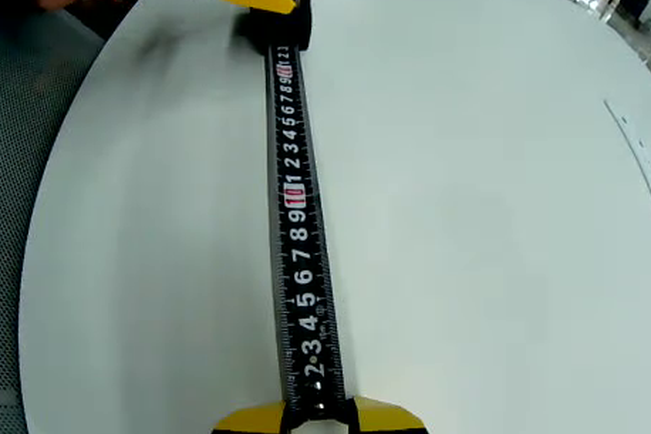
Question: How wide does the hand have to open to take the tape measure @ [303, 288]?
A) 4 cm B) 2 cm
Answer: B)

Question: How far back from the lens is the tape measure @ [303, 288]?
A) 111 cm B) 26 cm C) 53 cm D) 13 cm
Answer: D)

